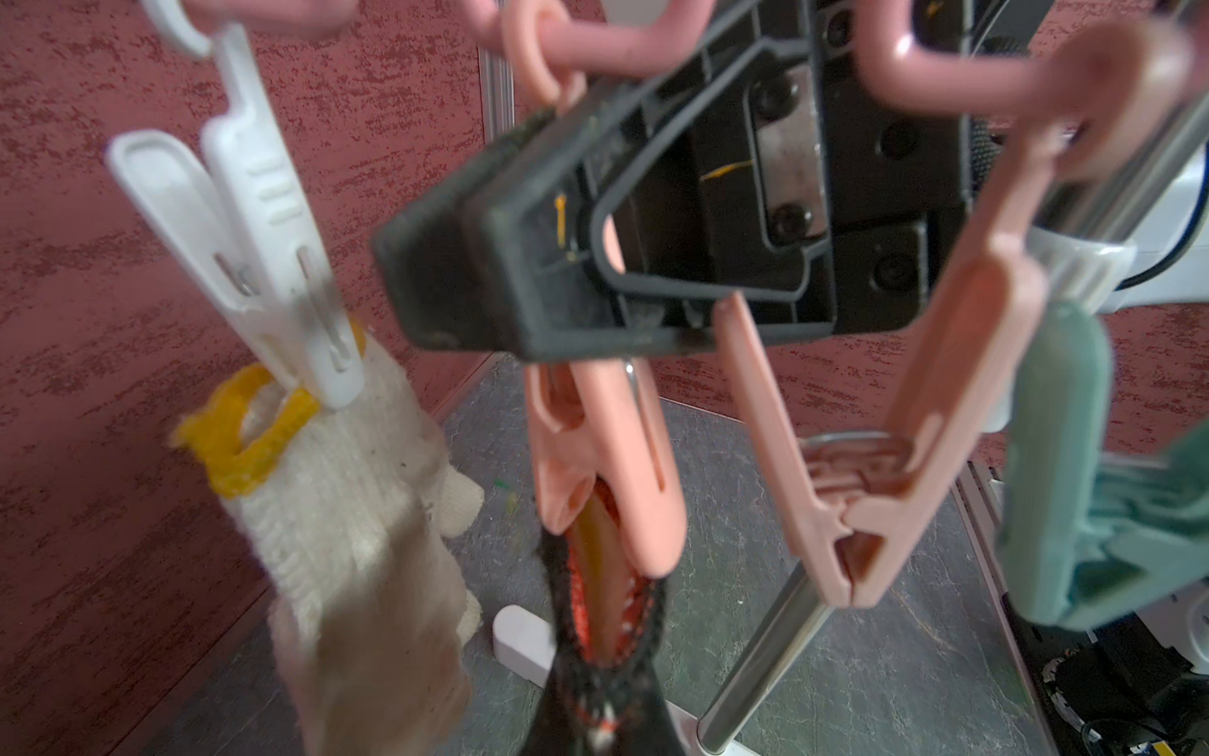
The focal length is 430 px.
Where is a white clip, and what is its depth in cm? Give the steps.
Pixel: (233, 218)
Opposite edges: (157, 235), (300, 182)
Size in the image = √((300 − 157)² + (235 − 182)²) = 153 px
True size ≈ 2.6 cm
Depth = focal length × true size ÷ size in the image = 430 × 2.6 ÷ 153 = 7.3 cm
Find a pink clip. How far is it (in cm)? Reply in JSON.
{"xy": [992, 295], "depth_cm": 5.1}
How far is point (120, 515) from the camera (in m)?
0.301
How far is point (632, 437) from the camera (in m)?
0.063
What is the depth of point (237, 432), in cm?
8.8
